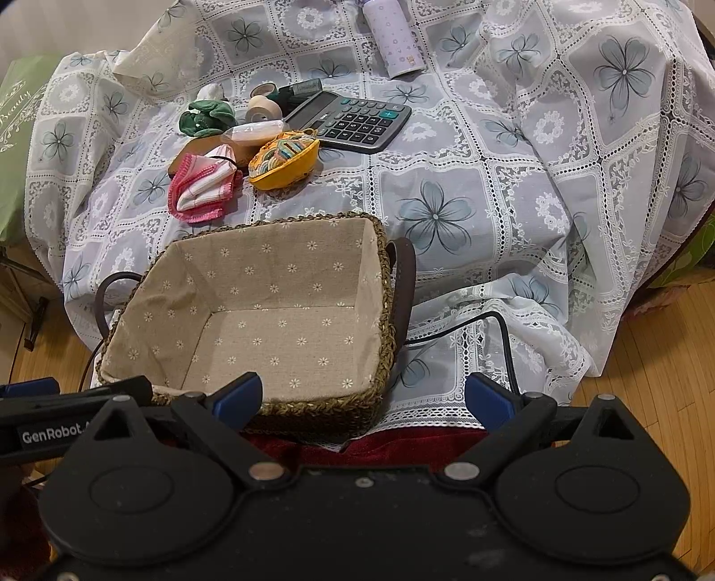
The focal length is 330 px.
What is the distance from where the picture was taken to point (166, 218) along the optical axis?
0.34 metres

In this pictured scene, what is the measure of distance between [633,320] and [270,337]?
0.95 m

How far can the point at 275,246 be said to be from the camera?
31.4 centimetres

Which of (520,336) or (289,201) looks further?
(289,201)

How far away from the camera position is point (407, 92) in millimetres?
432

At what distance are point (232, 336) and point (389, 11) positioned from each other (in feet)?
1.72

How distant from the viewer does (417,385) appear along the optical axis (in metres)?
0.26

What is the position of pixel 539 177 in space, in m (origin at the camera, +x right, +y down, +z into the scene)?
(0.179, -0.122, 0.300)

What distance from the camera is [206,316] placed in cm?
34.3

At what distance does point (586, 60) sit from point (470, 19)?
0.30 m

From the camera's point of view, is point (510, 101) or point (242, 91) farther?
point (242, 91)

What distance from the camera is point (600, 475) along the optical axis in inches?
1.79

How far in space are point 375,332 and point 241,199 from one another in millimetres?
218

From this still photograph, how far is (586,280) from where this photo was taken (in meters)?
0.32

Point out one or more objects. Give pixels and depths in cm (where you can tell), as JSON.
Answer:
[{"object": "green bag", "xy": [18, 147]}, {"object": "lilac patterned bottle", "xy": [394, 35], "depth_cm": 41.0}, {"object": "grey-and-white floral lace tablecloth", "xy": [447, 209]}, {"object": "grey desk calculator", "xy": [353, 120], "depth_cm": 37.9}]

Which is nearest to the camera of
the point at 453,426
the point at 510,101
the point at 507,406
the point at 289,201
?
the point at 507,406

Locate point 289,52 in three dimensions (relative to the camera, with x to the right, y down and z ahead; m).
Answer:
(-0.137, -0.428, 0.468)

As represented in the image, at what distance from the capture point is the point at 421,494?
5.0cm
